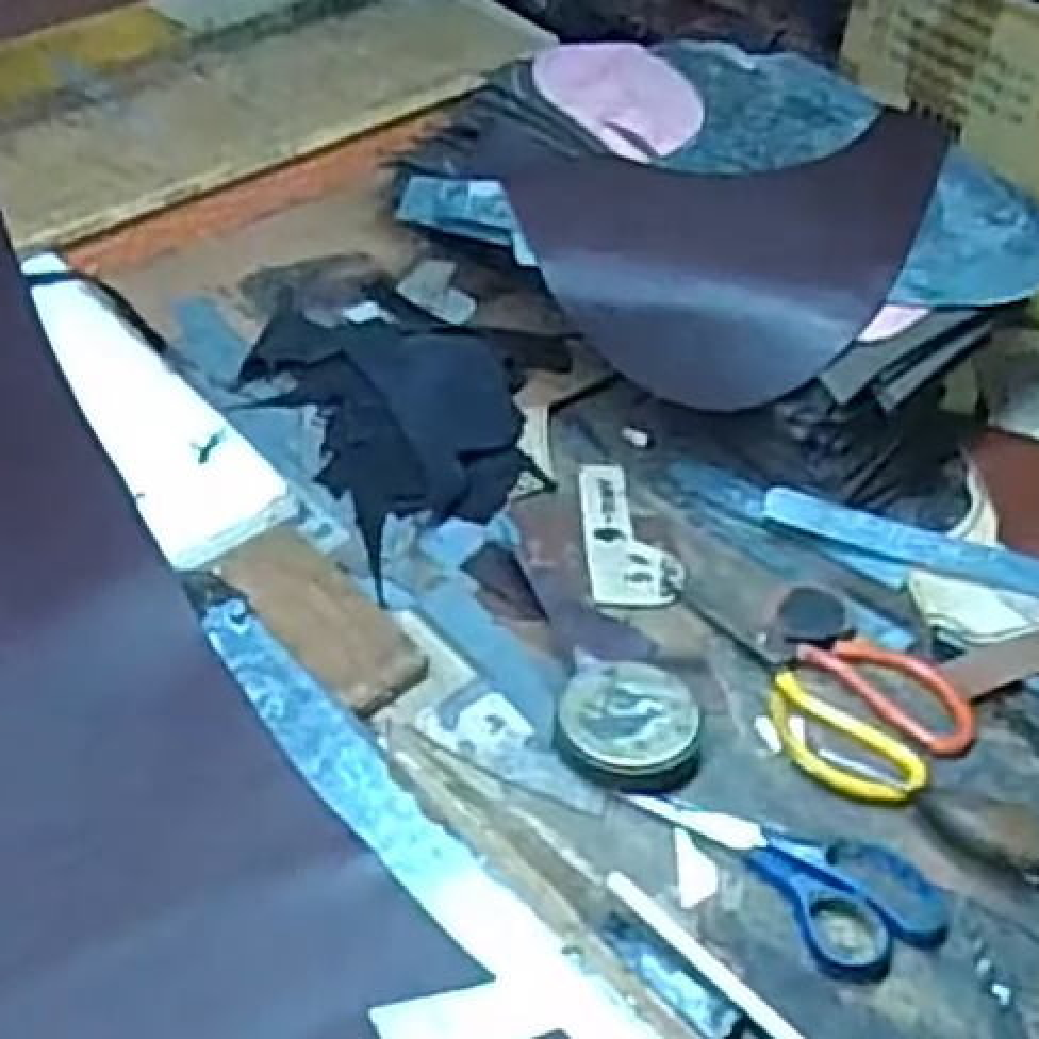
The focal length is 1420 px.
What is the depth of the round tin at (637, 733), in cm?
75.1
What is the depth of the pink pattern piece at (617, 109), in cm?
105.4
